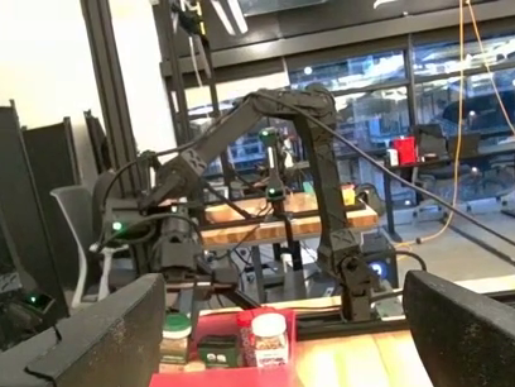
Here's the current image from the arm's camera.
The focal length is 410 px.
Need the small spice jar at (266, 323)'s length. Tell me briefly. About 6.8 cm.
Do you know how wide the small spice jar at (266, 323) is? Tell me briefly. Just about 4.4 cm.
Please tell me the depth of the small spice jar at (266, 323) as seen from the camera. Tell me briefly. About 56.2 cm.
